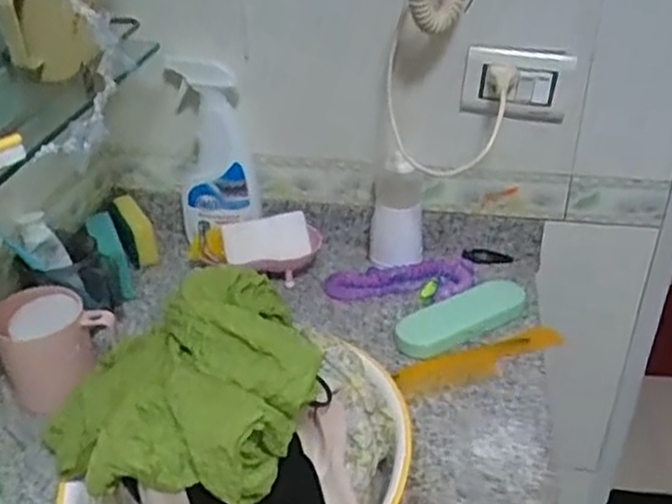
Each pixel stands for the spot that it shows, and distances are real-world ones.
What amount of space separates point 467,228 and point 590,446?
460 mm

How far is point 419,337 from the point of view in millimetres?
804

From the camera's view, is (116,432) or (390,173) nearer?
(116,432)

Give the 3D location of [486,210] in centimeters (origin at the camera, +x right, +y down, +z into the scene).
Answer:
(18.8, -5.2, 90.6)

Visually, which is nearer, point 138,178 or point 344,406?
point 344,406

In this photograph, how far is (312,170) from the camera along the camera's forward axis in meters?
0.915

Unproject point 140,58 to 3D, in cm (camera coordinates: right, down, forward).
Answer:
(-21.2, -21.0, 80.1)

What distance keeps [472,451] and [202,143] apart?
0.488m

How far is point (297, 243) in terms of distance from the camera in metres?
0.874

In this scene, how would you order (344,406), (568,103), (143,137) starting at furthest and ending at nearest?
(143,137) > (568,103) > (344,406)

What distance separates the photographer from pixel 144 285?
897mm

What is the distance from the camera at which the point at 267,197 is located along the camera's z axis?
0.953m

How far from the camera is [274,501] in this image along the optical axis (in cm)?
53.1

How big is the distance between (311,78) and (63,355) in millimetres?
414

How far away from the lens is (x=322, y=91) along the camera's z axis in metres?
0.879

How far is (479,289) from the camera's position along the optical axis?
0.856 m

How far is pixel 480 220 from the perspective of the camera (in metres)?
0.914

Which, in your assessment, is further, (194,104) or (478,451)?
(194,104)

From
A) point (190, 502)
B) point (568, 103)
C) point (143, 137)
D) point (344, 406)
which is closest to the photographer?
point (190, 502)

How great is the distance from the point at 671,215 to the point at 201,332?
62.2 cm

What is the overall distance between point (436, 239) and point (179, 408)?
0.488m

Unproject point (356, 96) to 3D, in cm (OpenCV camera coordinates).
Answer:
(2.4, -18.2, 85.6)

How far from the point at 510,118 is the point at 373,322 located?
28.2 centimetres
